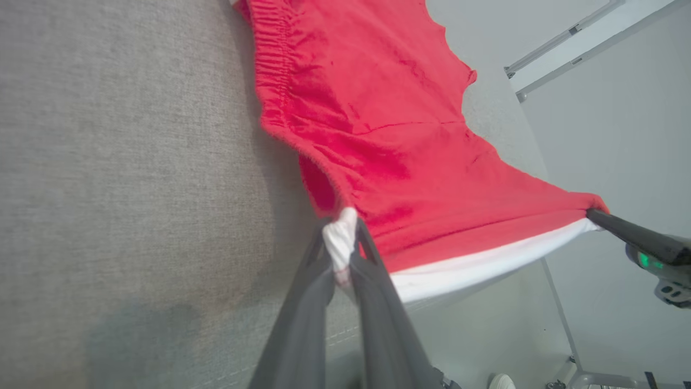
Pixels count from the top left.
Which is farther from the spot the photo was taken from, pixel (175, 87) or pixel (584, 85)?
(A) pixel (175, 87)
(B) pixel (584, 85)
(B) pixel (584, 85)

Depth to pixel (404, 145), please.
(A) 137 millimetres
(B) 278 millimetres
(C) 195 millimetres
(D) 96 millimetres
(C) 195 millimetres

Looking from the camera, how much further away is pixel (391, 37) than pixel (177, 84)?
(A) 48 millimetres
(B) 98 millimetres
(B) 98 millimetres

